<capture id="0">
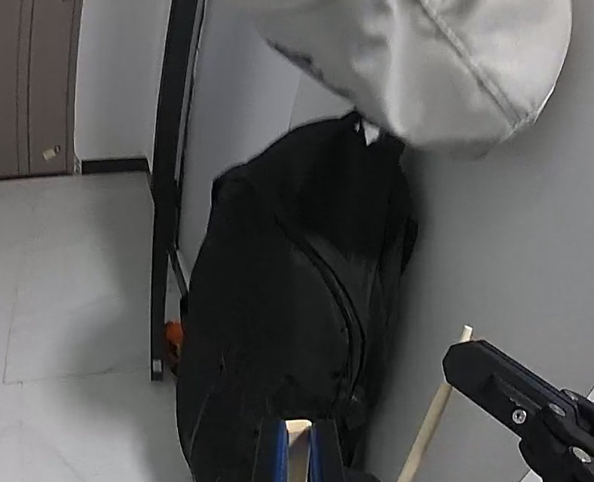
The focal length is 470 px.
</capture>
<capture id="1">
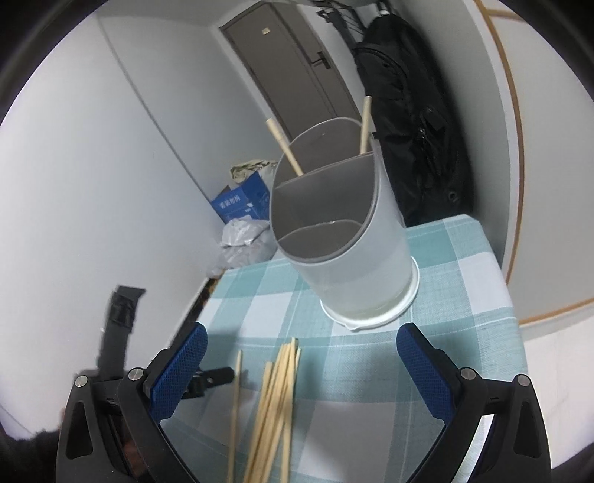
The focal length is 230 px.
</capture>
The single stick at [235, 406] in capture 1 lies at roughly 20.8 cm from the camera.
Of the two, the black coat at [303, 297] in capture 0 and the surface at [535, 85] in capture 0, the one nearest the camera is the surface at [535, 85] in capture 0.
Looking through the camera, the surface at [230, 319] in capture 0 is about 41.7 cm away.
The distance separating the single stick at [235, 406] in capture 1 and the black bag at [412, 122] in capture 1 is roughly 43.9 cm.
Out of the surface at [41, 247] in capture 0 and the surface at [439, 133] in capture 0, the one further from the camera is the surface at [41, 247] in capture 0.
